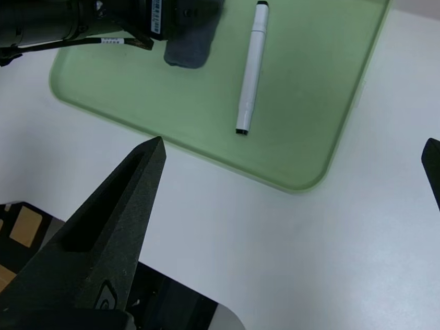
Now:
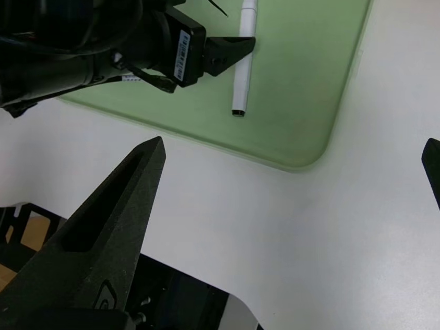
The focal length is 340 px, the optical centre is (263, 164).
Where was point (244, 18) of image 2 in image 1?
[253, 39]
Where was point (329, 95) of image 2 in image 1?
[330, 122]
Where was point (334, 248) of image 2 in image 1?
[326, 269]
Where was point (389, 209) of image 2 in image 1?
[380, 235]
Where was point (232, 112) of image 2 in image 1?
[235, 131]
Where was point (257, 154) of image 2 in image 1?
[257, 173]
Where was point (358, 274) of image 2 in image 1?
[347, 295]
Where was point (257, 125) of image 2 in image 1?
[259, 145]
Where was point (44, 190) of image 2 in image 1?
[39, 193]
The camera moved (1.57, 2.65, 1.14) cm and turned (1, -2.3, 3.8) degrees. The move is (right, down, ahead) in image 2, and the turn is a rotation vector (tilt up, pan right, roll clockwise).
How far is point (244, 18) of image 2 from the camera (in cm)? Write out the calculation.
In image 1: (253, 39)
Lens distortion: small
With the camera's turn undone = (253, 39) rotated by (-1, 2.3, -3.8) degrees = (259, 46)
Parallax in y = 46 - 18 = 28 px
Pixels from centre = 46 - 164 = -118 px
Depth = (focal length * move down - pixels from centre * move ahead) / parallax = (340 * 2.65 - (-118) * 1.14) / 28 = (901 - (-134.52)) / 28 = 1035.52 / 28 = 37.0 cm
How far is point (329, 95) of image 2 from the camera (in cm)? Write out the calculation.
In image 1: (330, 122)
Lens distortion: small
With the camera's turn undone = (330, 122) rotated by (-1, 2.3, -3.8) degrees = (341, 123)
Parallax in y = 123 - 95 = 28 px
Pixels from centre = 123 - 164 = -41 px
Depth = (focal length * move down - pixels from centre * move ahead) / parallax = (340 * 2.65 - (-41) * 1.14) / 28 = (901 - (-46.74)) / 28 = 947.74 / 28 = 33.8 cm
